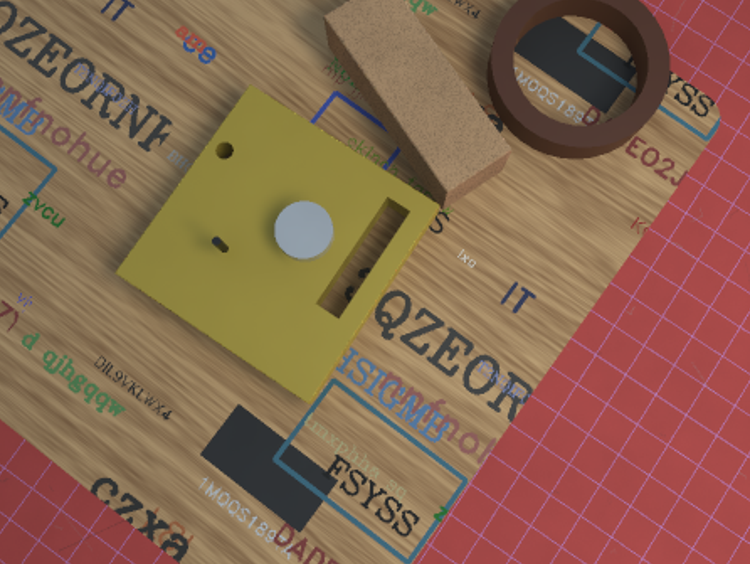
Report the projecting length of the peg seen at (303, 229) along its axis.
1.1 cm
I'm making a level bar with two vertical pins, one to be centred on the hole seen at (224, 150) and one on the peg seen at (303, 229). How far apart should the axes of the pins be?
6.6 cm
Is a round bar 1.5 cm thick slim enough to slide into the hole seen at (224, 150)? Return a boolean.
false
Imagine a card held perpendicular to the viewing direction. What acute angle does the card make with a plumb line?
82 degrees
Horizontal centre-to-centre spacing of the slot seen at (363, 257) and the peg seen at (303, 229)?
3.4 cm
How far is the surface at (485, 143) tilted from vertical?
90 degrees
